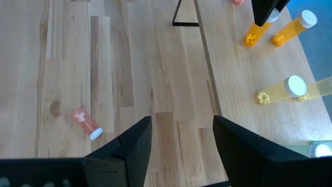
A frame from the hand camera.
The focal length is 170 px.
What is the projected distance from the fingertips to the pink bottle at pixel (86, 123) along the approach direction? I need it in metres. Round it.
0.19
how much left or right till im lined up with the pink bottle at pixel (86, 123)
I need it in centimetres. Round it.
17 left
